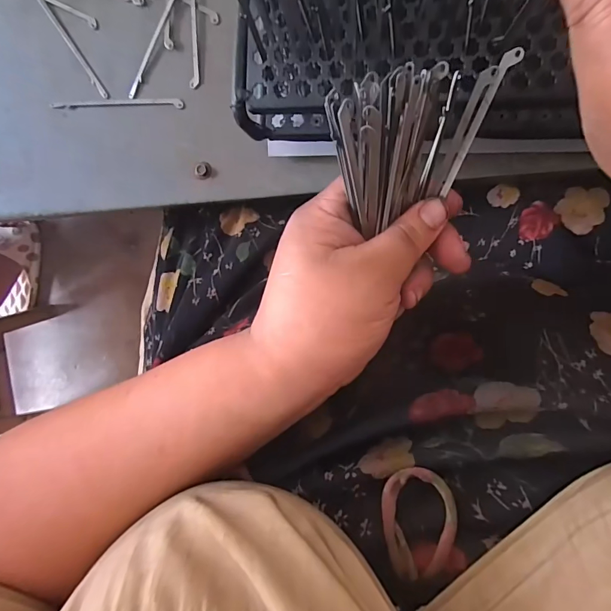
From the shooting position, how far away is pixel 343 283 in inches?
6.83

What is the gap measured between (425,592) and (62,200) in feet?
1.216

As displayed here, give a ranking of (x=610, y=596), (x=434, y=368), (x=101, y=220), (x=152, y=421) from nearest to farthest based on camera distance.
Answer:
(x=610, y=596) < (x=152, y=421) < (x=434, y=368) < (x=101, y=220)

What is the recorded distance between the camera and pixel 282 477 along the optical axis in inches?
8.63

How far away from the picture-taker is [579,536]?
6.00 inches

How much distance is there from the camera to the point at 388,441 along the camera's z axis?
211 millimetres

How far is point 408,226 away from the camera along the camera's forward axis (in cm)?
18.8

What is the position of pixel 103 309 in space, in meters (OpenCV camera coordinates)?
(-0.461, 0.008, 0.953)

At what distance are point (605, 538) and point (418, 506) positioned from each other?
0.077 m

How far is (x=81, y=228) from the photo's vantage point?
0.871 m

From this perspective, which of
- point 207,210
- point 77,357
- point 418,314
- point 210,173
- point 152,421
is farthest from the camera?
point 77,357

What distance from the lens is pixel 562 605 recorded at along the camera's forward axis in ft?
0.457

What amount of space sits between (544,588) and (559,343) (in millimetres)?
126

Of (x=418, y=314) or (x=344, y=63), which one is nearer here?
(x=344, y=63)

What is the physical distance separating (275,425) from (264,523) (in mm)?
50

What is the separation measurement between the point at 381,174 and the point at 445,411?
11.8 cm

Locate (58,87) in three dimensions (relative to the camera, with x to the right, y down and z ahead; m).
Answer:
(-0.198, -0.177, 0.329)

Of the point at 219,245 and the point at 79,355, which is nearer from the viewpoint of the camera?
the point at 219,245

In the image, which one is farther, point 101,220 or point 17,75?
point 101,220

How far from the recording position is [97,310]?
0.949 m

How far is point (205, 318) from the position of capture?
0.314 meters

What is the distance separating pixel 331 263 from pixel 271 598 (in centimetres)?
12.1

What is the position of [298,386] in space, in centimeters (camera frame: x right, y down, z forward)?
(-0.2, 3.7, 18.8)
